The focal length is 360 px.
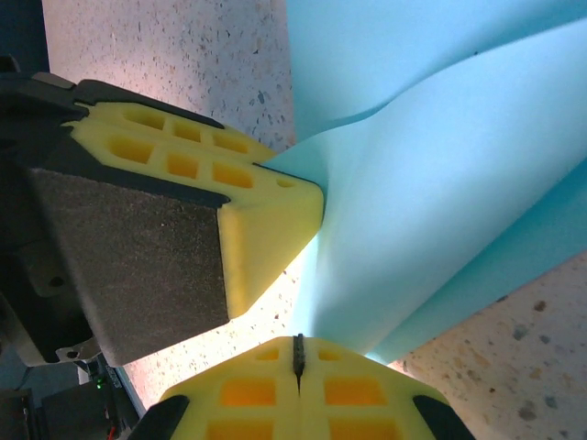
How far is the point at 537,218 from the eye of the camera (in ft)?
0.215

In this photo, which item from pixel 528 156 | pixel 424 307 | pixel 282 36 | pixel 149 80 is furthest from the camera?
pixel 149 80

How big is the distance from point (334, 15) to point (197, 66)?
8.7cm

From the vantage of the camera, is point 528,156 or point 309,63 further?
point 309,63

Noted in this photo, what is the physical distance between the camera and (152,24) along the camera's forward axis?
0.196m

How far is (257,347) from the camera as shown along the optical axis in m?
0.082

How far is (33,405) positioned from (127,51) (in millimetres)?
335

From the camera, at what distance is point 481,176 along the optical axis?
65 millimetres

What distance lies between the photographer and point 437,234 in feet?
0.242

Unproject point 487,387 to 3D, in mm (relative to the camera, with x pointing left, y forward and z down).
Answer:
(-42, 77, 35)

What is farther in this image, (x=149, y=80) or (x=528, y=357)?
(x=149, y=80)

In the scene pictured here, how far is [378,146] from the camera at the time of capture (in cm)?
8.0

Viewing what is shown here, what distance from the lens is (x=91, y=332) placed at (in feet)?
0.321

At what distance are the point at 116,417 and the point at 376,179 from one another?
0.407 m

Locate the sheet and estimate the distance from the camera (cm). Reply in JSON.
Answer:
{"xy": [440, 192], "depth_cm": 7.1}

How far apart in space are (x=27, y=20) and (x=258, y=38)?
0.558 m

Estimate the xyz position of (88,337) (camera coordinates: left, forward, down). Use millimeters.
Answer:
(57, 98, 31)

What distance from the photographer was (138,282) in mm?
78
